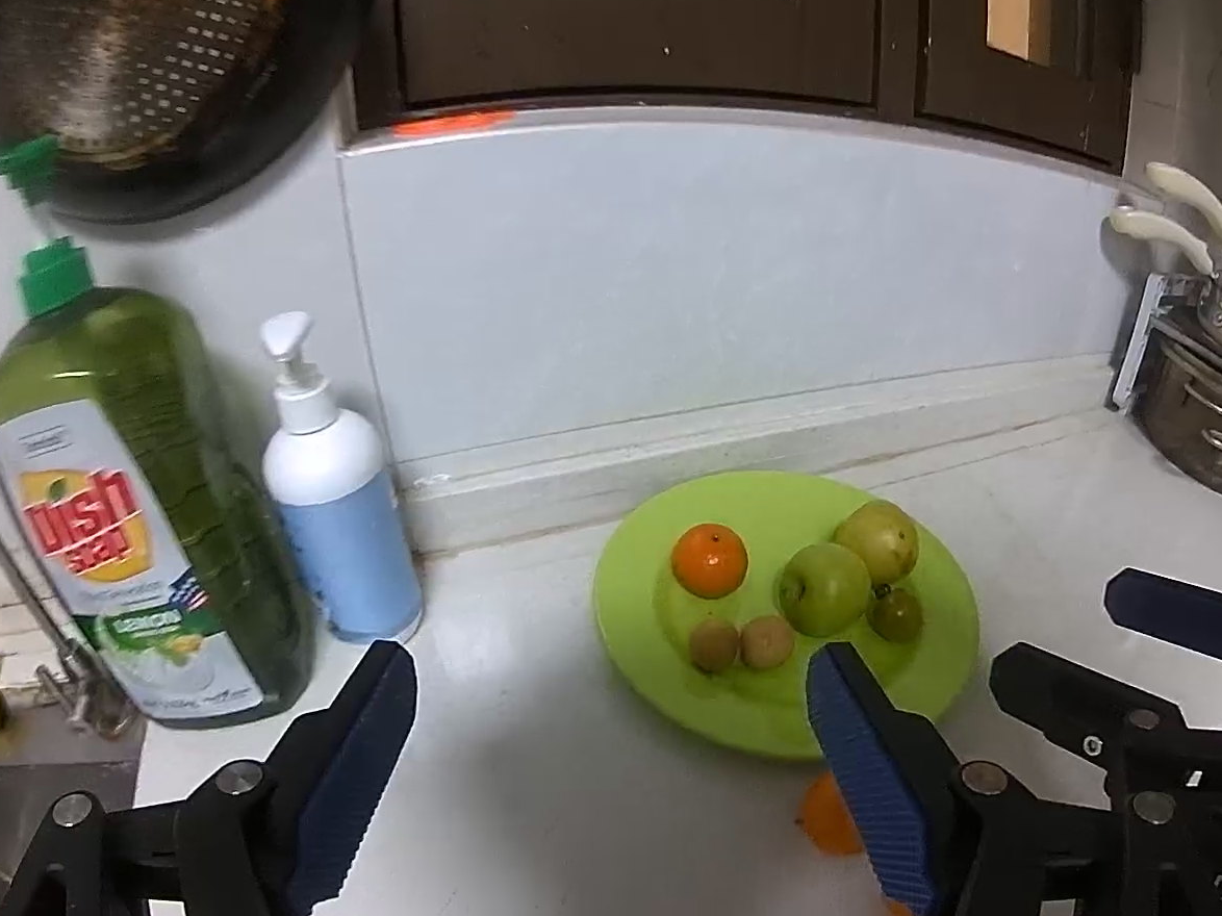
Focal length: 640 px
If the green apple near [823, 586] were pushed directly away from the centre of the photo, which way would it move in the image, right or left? Right
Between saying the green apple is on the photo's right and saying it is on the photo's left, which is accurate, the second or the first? The first
